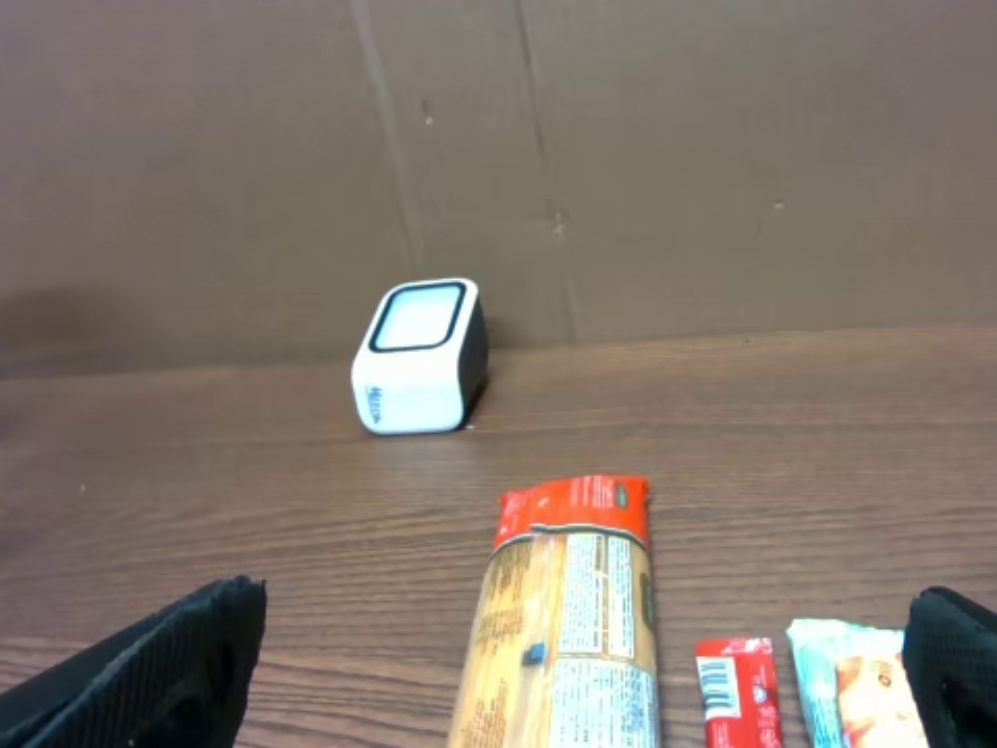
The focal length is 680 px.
**In a coordinate system for this image where y increases upward, would the long pasta packet at (566,622) get a higher y value than the white scanner?
A: no
B: yes**
A

**With x increasing to the right across the image, is the x-coordinate of the thin red bar greater than that of the white scanner?
A: no
B: yes**
B

**If a spotlight sweeping sideways lit the white scanner first and then the thin red bar, which way was it moving, left or right?
A: left
B: right**
B

**Comparing closeness to the camera, which of these claims is a mistake: the white scanner is nearer or the thin red bar is nearer?
A: the white scanner is nearer
B: the thin red bar is nearer**
A

**If the camera's near clipping plane were pushed steadily outward, which of the thin red bar or the white scanner would get clipped first?
A: the white scanner
B: the thin red bar**
B

**Suppose the image is rotated so its left edge becomes the top edge. Would the long pasta packet at (566,622) be below or above the teal-and-orange packet at (856,682)?
A: below
B: above**
B

